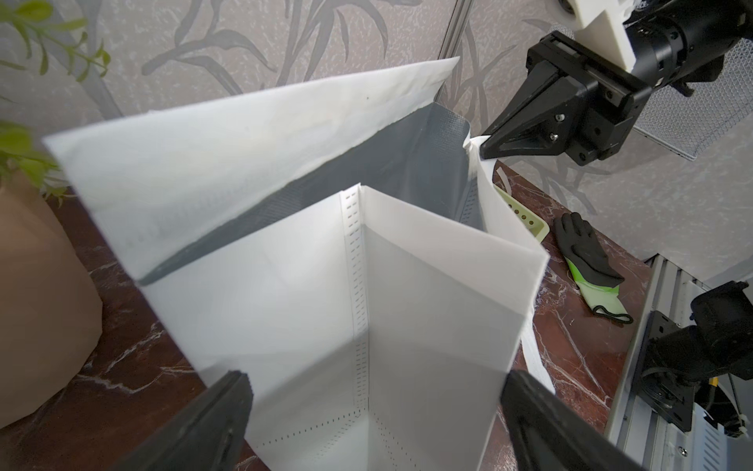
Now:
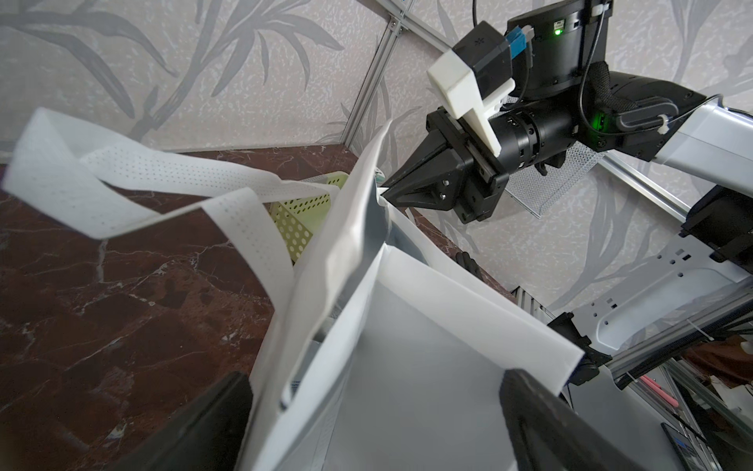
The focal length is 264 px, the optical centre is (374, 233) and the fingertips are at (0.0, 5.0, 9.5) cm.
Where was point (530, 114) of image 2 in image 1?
[670, 15]
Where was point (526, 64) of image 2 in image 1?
out of view
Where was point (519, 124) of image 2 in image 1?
[655, 31]
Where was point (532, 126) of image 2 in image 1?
[675, 29]
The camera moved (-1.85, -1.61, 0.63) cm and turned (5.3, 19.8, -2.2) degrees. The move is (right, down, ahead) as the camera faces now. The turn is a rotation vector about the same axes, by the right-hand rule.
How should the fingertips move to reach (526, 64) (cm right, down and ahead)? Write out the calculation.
In image 1: out of view, so can't triangulate
Depth ≈ 22.2 cm
Right of the camera ≈ 12.8 cm
Down from the camera ≈ -13.4 cm
From the fingertips = (right, down, depth) - fingertips = (12.8, -13.4, 22.2) - (0.0, 5.0, 9.5) = (12.8, -18.4, 12.7) cm
Is that point where the fingertips would close? no
